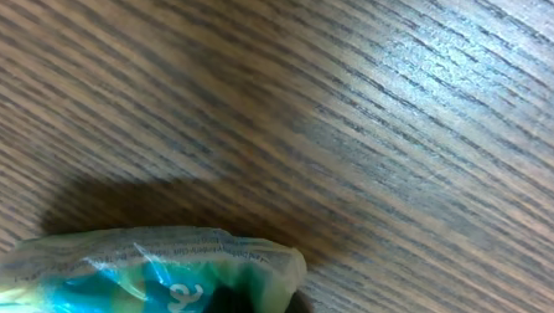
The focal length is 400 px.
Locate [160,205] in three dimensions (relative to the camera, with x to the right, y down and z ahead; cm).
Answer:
(-3.1, 1.3, 10.4)

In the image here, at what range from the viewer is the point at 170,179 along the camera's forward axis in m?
0.102

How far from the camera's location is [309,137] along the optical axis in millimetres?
97

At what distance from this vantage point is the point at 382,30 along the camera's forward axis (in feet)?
0.298

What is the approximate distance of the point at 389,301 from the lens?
106mm

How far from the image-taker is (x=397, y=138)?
3.78 inches

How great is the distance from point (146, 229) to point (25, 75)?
0.162 ft

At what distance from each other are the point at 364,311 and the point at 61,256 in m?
0.078

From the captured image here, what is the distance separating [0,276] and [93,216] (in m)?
0.026

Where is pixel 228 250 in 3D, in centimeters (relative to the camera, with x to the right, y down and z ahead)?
(-1.1, 2.1, 9.1)

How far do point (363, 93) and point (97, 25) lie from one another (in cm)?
6.5

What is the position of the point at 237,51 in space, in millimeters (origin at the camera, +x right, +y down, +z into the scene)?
(-9, -24, 94)

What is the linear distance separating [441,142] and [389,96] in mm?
16

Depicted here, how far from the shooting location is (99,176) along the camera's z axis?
0.338 ft

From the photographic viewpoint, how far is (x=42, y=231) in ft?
0.354

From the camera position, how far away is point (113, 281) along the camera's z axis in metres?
0.085

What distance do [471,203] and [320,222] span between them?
0.036 m

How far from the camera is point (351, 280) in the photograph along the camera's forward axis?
106 millimetres
